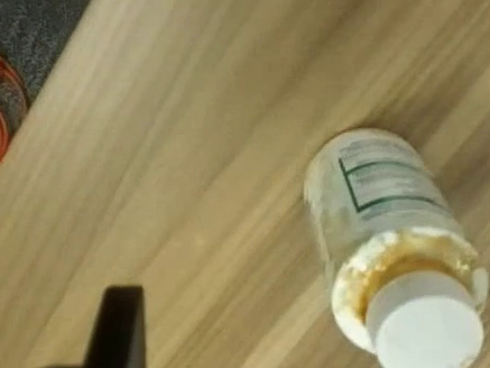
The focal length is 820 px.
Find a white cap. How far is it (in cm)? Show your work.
Pixel: (425, 324)
Edges: (373, 349), (473, 305)
Apparent span = sqrt((473 - 373)^2 + (349 - 305)^2) = 109 px
Actual span: about 2.6 cm
Distance from the camera = focal length * actual span / apparent span = 820 * 2.6 / 109 = 19.6 cm
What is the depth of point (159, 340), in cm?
31.7
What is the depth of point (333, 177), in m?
0.25
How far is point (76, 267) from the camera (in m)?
0.30
